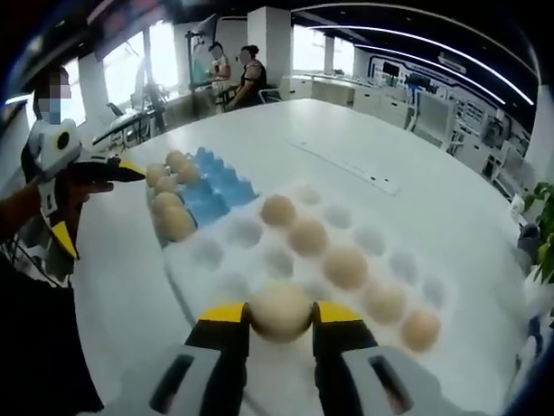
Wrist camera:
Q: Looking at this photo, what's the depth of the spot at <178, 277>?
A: 17 centimetres
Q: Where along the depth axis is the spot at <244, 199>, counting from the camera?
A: 26 centimetres
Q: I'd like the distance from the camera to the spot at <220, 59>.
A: 205 centimetres
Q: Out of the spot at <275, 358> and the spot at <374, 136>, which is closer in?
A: The spot at <275, 358>
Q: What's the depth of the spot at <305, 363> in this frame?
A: 11 centimetres
